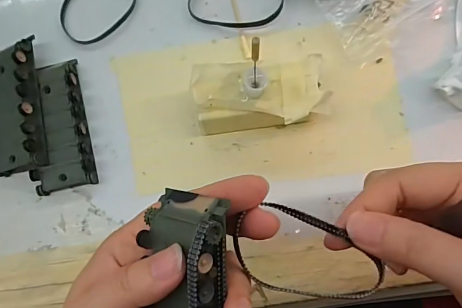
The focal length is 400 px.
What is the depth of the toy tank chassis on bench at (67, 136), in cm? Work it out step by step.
Edges: (42, 67), (66, 189)
Actual span ≈ 9.0 cm
Span in the image = √((66 - 42)² + (189 - 67)²) = 124 px
Distance = focal length × actual span / span in the image = 400 × 9.0 / 124 = 29.0 cm
